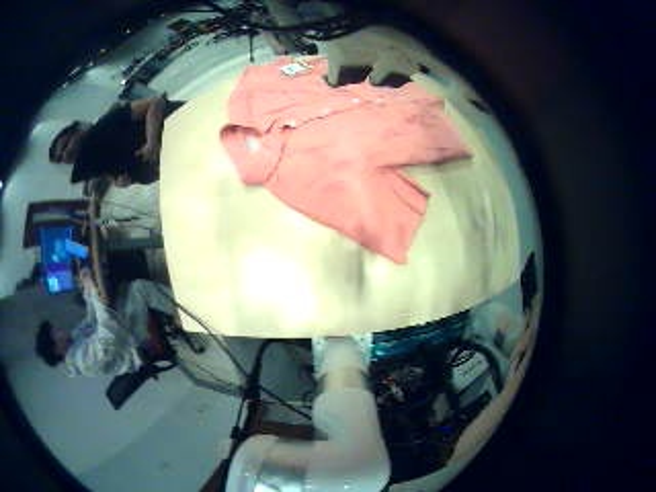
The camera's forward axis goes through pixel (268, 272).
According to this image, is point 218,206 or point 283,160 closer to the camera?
point 283,160

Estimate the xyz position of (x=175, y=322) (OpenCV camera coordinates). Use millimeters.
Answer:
(-844, 458, 1229)

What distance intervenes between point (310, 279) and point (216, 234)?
222 mm

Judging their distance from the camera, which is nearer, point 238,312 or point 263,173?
point 263,173

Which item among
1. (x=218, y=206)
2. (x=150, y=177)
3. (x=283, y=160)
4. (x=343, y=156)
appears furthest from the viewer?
(x=150, y=177)

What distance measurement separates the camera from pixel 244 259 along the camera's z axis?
313 millimetres

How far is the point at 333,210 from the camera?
24.2cm

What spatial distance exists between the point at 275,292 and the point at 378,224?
226 mm

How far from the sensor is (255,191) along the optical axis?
0.28m

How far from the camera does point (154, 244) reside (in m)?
1.04

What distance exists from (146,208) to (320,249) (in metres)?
2.03

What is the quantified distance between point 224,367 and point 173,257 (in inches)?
60.97

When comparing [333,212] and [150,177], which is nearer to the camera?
[333,212]

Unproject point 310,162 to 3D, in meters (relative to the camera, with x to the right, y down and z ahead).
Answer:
(0.076, -0.197, 0.233)

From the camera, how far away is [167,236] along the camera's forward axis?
1.258 ft

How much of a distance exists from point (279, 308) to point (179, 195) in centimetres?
38.3

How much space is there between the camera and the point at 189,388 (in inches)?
57.50

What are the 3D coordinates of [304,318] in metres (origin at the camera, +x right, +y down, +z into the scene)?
(0.072, 0.092, 0.293)

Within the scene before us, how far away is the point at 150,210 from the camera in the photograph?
1.39 m

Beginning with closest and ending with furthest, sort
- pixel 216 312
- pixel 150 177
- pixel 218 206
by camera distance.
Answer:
pixel 218 206, pixel 216 312, pixel 150 177

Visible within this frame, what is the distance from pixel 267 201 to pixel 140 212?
206.0 cm

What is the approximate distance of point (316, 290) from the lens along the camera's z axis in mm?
276

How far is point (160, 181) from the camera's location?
1.201 ft
